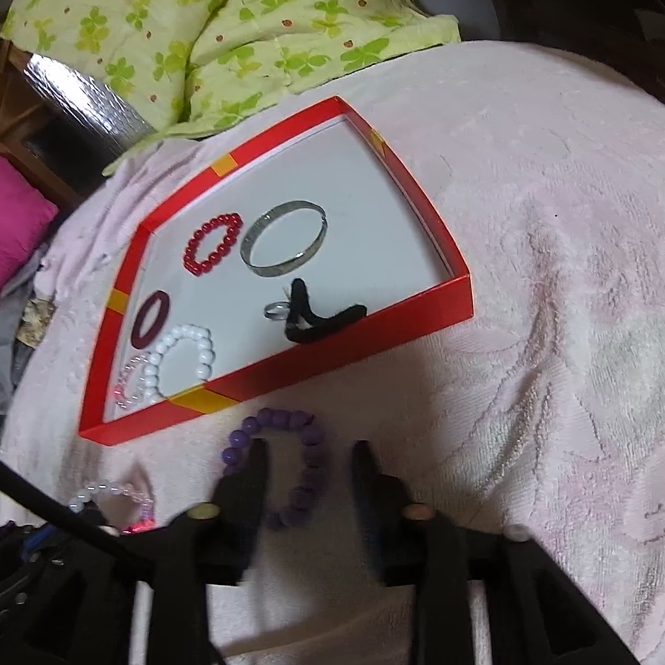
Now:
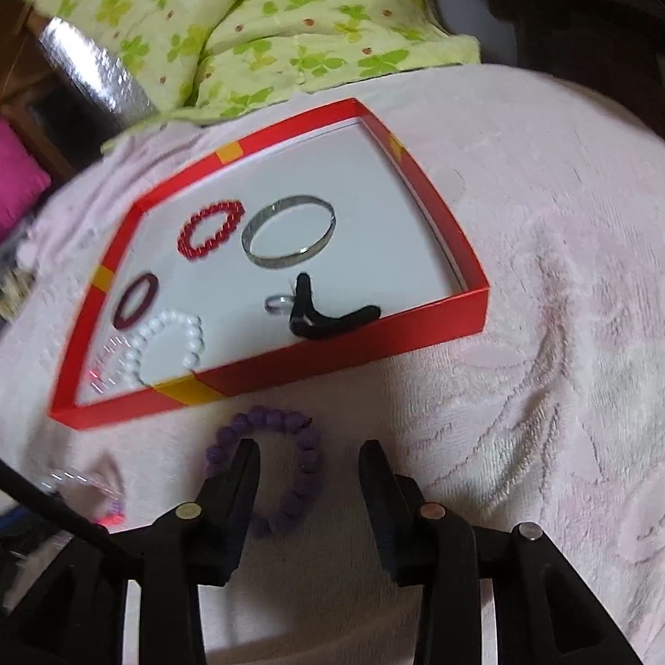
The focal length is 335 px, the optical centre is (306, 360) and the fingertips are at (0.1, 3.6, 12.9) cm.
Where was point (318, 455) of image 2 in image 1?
[321, 450]
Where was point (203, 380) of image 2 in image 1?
[212, 389]
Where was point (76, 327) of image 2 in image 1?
[96, 349]
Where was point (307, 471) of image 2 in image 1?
[312, 466]
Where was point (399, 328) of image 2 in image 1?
[388, 323]
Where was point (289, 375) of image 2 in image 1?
[291, 377]
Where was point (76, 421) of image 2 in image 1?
[105, 437]
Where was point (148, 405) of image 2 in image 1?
[169, 417]
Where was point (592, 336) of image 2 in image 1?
[588, 310]
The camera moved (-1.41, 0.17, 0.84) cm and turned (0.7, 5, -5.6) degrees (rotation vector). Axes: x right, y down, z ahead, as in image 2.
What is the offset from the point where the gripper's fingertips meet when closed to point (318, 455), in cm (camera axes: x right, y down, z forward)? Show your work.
In image 1: (321, 450)
Lens distortion: small
Without the rotation = (321, 450) rotated by (-0.7, -5, 5.6) degrees = (283, 454)
Parallax in x = 283 - 318 = -35 px
Pixels from centre = 283 - 306 = -23 px
Depth = (focal length * move right - pixels from centre * move ahead) / parallax = (335 * (-1.41) - (-23) * 0.84) / (-35) = (-472.35 - (-19.32)) / (-35) = -453.03 / (-35) = 12.9 cm
Right of the camera = (x - centre x) * depth / focal length = (318 - 306) * 12.9 / 335 = 0.5 cm
Down from the camera = (y - centre y) * depth / focal length = (455 - 360) * 12.9 / 335 = 3.7 cm
From the fingertips = (right, down, depth) - fingertips = (0.5, 3.7, 12.9) - (0.1, 3.6, 12.9) = (0.4, 0.1, 0.0) cm
Between the fingers? yes
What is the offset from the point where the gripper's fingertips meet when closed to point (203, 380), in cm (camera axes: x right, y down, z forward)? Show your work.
In image 1: (212, 389)
Lens distortion: small
Without the rotation = (212, 389) rotated by (-0.7, -5, 5.6) degrees = (177, 383)
Parallax in x = 177 - 203 = -26 px
Pixels from centre = 177 - 306 = -129 px
Depth = (focal length * move right - pixels from centre * move ahead) / parallax = (335 * (-1.41) - (-129) * 0.84) / (-26) = (-472.35 - (-108.36)) / (-26) = -363.99 / (-26) = 14.0 cm
Right of the camera ~ -4.5 cm
Down from the camera ~ 0.9 cm
From the fingertips = (right, down, depth) - fingertips = (-4.5, 0.9, 14.0) - (0.1, 3.6, 12.9) = (-4.6, -2.7, 1.1) cm
Between the fingers? no
